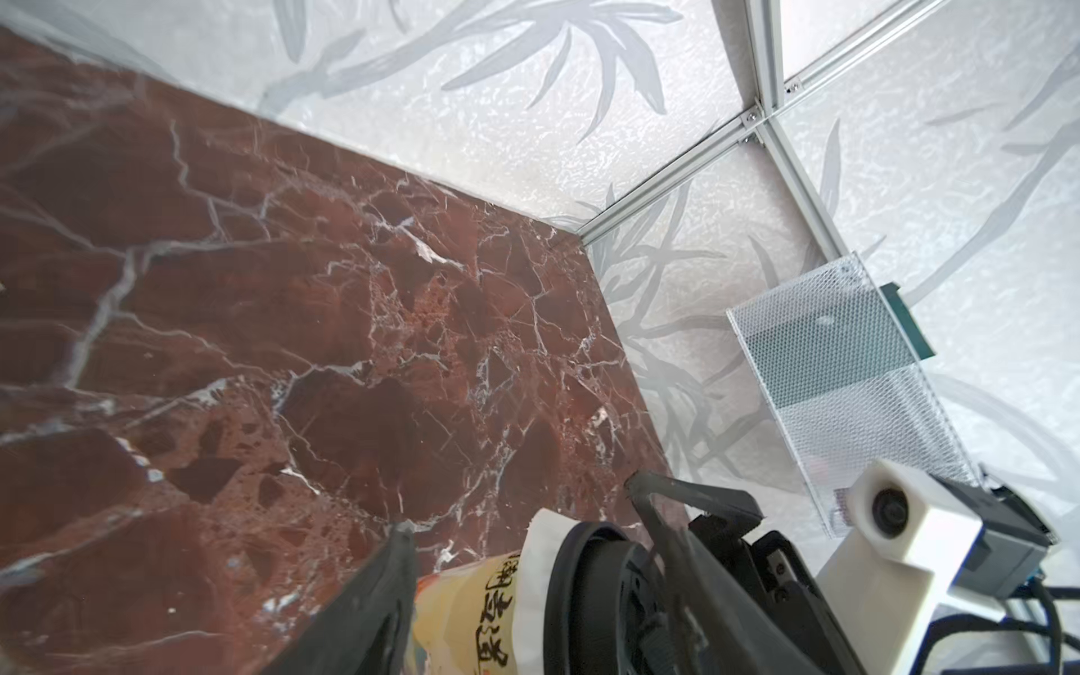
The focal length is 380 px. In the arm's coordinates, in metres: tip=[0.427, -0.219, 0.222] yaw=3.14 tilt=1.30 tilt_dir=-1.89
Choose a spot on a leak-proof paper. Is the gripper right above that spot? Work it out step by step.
Leak-proof paper: at (540, 549)
Spot straight below the gripper: (246, 614)
Error right in the picture ~ 0.051 m
Error up in the picture ~ 0.014 m
Picture right, in the arm's axes = (cos(yaw), sin(yaw)) = (cos(3.14), sin(3.14)) = (-1.000, 0.002)
Picture up, in the arm's axes = (-sin(yaw), cos(yaw)) = (-0.002, -1.000)
Move = error right * picture right + error up * picture up = 0.051 * (-1.000, 0.002) + 0.014 * (-0.002, -1.000) = (-0.051, -0.014) m
Goal = tip + move = (0.427, -0.219) + (-0.051, -0.014) = (0.376, -0.233) m
Length of the move = sqrt((-0.051)**2 + (-0.014)**2) = 0.053 m
Lined up (within 0.02 m)? 0.053 >= 0.02, so no
